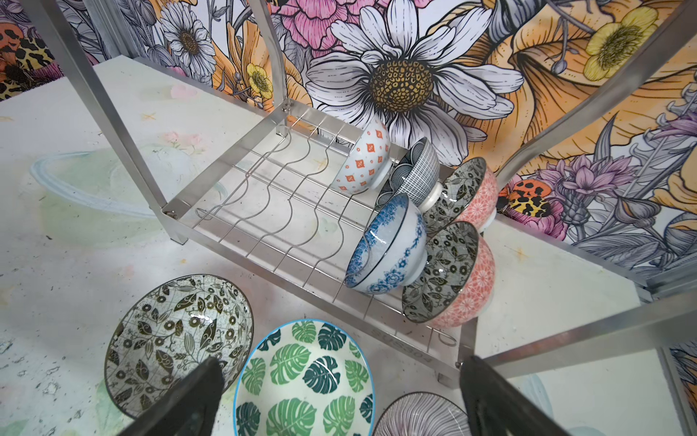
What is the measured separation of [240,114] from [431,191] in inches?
16.08

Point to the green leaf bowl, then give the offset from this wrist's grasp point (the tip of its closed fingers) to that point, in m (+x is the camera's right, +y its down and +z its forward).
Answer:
[306, 377], offset (-0.037, 0.096, 0.166)

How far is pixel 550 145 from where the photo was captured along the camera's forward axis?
0.29m

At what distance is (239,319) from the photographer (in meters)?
0.26

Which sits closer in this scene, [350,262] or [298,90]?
[350,262]

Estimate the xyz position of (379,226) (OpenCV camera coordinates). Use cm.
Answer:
(5.0, -0.4, 32.8)

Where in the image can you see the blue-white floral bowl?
[388, 246]

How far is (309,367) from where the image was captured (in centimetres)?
26.4

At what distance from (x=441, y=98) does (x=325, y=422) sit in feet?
1.44

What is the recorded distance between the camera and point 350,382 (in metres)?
0.25

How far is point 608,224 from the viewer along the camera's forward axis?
419mm

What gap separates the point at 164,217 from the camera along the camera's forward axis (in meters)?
0.28

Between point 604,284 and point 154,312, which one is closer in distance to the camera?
point 154,312

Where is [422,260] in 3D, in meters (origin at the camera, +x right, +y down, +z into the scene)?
(0.082, 0.029, 0.248)

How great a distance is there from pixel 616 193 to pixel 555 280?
156 millimetres

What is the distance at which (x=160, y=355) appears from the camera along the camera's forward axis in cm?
24.3

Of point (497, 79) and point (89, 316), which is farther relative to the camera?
point (497, 79)

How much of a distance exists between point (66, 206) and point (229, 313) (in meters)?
0.28

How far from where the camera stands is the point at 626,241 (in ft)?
1.40
